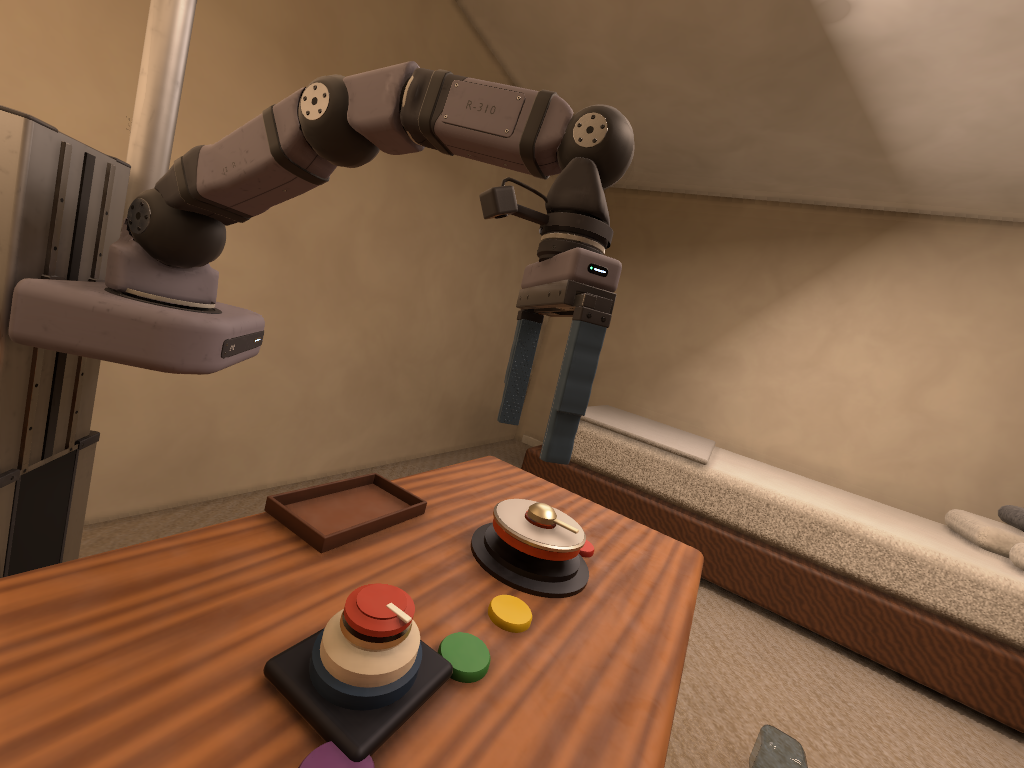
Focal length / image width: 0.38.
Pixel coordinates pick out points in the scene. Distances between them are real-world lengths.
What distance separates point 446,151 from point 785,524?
2.539 metres

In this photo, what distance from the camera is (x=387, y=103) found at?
43.2 cm

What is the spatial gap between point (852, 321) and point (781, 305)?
0.482 metres

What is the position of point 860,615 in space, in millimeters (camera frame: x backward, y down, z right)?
(-2039, 1128, 1698)

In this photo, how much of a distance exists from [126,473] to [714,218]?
4.213 metres

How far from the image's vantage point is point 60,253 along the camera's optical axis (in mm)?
541

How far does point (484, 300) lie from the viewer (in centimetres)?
327.7

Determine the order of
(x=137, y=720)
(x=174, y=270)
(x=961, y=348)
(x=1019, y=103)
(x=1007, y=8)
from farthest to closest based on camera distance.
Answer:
(x=961, y=348)
(x=1019, y=103)
(x=1007, y=8)
(x=174, y=270)
(x=137, y=720)

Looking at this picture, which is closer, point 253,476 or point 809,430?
point 253,476

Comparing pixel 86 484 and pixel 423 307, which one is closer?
pixel 86 484

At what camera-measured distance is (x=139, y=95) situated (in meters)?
0.646

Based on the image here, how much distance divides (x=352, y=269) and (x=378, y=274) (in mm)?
175

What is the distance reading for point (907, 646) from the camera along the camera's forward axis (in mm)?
1956

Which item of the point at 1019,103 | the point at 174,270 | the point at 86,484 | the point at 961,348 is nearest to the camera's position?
the point at 174,270

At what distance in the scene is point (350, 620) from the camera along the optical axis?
14.90 inches

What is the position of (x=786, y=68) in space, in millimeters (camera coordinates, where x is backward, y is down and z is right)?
(-2053, -1548, 1347)

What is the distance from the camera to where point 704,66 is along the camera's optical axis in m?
2.189

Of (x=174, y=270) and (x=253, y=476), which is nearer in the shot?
(x=174, y=270)

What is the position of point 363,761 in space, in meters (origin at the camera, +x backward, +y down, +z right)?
(-0.331, 0.299, -0.117)

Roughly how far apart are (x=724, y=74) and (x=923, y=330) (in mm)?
2333

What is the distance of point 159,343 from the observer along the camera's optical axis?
523mm

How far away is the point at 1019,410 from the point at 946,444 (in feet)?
1.409

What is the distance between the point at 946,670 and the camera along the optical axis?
1.893 m
